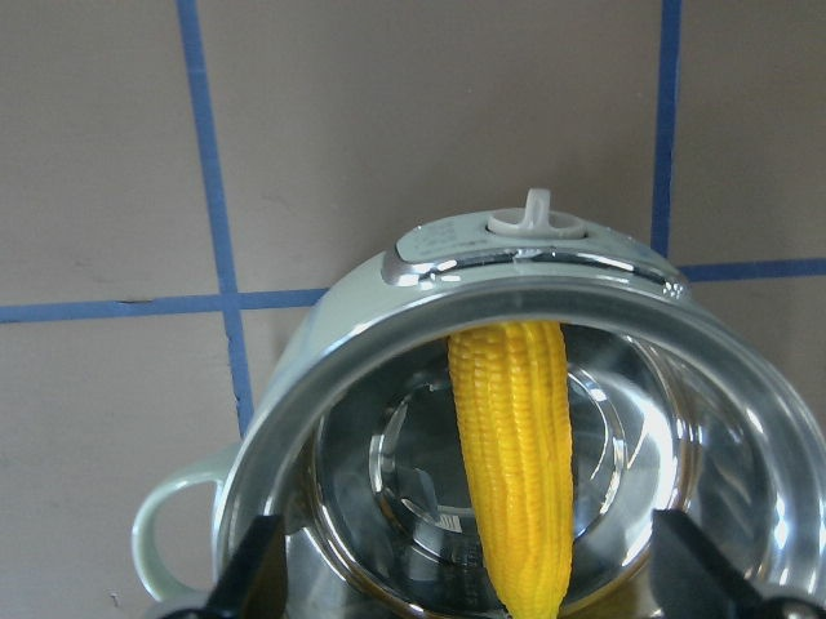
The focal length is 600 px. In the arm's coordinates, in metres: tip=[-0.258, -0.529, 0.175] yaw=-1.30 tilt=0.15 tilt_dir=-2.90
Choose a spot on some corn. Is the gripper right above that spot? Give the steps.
Corn: pixel (509, 368)
Spot straight below the gripper: (446, 389)
Offset right in the image ≈ 0.023 m
Offset up in the image ≈ 0.015 m
Image right, in the arm's axes = (cos(yaw), sin(yaw)) = (cos(-1.30), sin(-1.30)) = (0.267, -0.964)
Image up, in the arm's axes = (-sin(yaw), cos(yaw)) = (0.964, 0.267)
Move = offset right × image right + offset up × image up = 0.023 × (0.267, -0.964) + 0.015 × (0.964, 0.267) = (0.021, -0.018) m
Target = tip + move = (-0.258, -0.529) + (0.021, -0.018) = (-0.237, -0.547) m
Length of the move = √(0.021² + (-0.018)²) = 0.028 m
Lined up (within 0.02 m)? 0.028 ≥ 0.02, so no
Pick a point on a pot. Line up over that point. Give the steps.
Pot: pixel (689, 426)
Spot straight below the gripper: (446, 389)
Offset right in the image ≈ 0.107 m
Offset up in the image ≈ -0.019 m
Image right, in the arm's axes = (cos(yaw), sin(yaw)) = (cos(-1.30), sin(-1.30)) = (0.267, -0.964)
Image up, in the arm's axes = (-sin(yaw), cos(yaw)) = (0.964, 0.267)
Move = offset right × image right + offset up × image up = 0.107 × (0.267, -0.964) + (-0.019) × (0.964, 0.267) = (0.010, -0.108) m
Target = tip + move = (-0.258, -0.529) + (0.010, -0.108) = (-0.248, -0.637) m
Length of the move = √(0.010² + (-0.108)²) = 0.108 m
Lined up to begin with (within 0.02 m)? 0.108 ≥ 0.02, so no
